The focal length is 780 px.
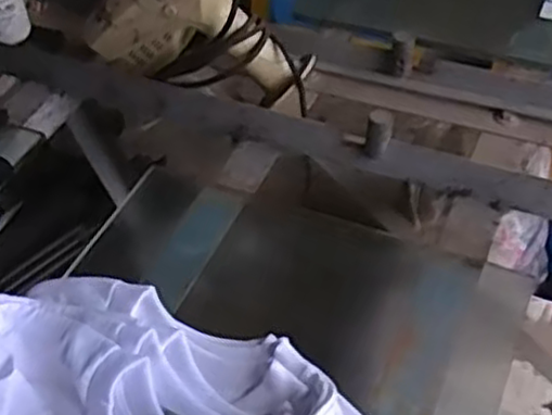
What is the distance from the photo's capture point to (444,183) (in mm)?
840

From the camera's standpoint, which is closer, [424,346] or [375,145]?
[424,346]

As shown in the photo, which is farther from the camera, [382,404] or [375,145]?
[375,145]

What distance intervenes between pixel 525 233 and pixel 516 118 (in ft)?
2.626

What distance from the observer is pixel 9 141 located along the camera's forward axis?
3.079ft

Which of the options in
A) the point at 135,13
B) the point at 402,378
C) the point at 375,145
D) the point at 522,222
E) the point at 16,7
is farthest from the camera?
the point at 522,222

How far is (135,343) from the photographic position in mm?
632

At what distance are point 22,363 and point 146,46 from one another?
488 millimetres

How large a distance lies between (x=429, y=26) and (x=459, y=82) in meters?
0.223

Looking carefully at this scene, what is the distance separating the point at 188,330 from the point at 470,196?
0.359 meters

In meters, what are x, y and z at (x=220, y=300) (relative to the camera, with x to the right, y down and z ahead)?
(-0.126, 0.211, 1.765)

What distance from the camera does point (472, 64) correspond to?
93.7 cm

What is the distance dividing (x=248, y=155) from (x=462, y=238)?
26.3 centimetres

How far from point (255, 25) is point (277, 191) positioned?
2.863 feet

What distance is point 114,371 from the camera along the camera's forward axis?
0.609 m

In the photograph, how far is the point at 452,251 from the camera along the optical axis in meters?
0.773

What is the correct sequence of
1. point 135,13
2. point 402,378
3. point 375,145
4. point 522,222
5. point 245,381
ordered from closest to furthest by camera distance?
1. point 245,381
2. point 402,378
3. point 375,145
4. point 135,13
5. point 522,222

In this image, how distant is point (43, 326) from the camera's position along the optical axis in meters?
0.671

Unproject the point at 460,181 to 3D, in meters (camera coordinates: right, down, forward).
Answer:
(0.195, -0.027, 0.839)

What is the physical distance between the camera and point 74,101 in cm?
105.3

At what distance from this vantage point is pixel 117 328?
64.3 centimetres

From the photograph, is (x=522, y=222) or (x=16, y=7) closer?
(x=16, y=7)

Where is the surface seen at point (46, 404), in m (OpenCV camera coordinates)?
(-0.186, 0.160, 0.621)
